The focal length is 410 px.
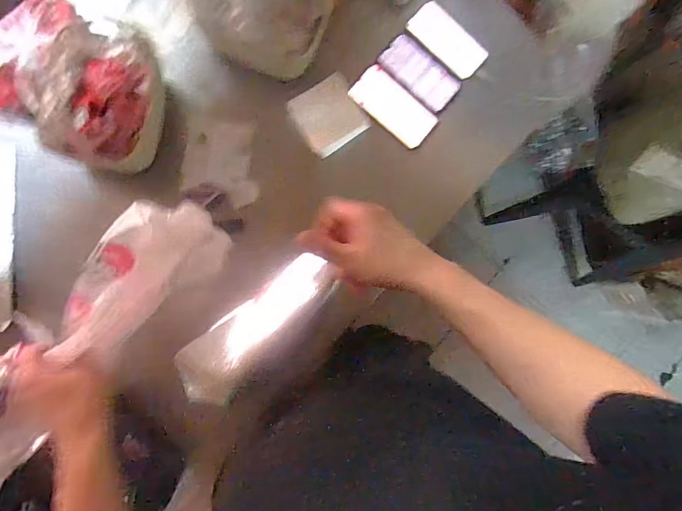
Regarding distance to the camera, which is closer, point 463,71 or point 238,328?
point 238,328

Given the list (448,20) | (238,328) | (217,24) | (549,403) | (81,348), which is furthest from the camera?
(448,20)

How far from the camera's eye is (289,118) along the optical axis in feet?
2.32

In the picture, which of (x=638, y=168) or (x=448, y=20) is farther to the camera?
(x=638, y=168)

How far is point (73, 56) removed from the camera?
1.965ft

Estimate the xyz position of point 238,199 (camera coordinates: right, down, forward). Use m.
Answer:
(-0.179, -0.098, 0.714)

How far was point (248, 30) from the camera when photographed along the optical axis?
2.170ft

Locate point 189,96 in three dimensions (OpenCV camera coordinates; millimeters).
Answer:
(-259, -271, 699)

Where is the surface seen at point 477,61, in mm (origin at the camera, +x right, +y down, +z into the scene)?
(251, -355, 748)

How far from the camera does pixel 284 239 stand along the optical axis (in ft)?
2.51

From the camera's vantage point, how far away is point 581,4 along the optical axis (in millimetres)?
749

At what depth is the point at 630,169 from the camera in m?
1.10

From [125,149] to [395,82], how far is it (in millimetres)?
469

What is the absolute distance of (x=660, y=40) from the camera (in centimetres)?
101.0

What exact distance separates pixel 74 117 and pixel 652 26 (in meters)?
1.30

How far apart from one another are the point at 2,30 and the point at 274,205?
1.524 ft

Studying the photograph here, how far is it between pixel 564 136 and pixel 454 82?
32.8 centimetres

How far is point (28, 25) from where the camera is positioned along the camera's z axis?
24.48 inches

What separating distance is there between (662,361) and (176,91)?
6.244 feet

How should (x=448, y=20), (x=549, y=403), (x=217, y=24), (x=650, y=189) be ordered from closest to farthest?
(x=549, y=403) < (x=217, y=24) < (x=448, y=20) < (x=650, y=189)

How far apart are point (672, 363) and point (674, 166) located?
3.224 ft

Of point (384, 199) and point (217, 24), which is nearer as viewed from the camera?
point (217, 24)

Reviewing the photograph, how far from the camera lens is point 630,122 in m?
1.13
